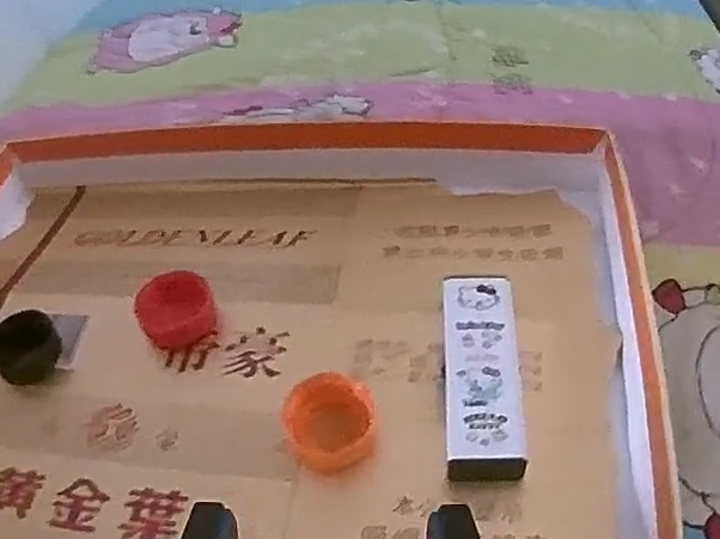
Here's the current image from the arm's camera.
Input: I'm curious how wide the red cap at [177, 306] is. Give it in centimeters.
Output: About 3.0 centimeters, judging by the image.
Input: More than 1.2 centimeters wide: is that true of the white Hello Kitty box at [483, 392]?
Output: yes
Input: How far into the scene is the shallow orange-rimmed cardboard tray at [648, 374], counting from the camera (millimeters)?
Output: Looks like 217 millimeters.
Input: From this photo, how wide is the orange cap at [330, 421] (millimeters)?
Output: Just about 31 millimeters.
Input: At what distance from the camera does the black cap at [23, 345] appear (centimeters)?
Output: It's about 27.7 centimeters away.
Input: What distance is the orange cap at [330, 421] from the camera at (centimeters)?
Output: The camera is 24.2 centimeters from the orange cap at [330, 421].
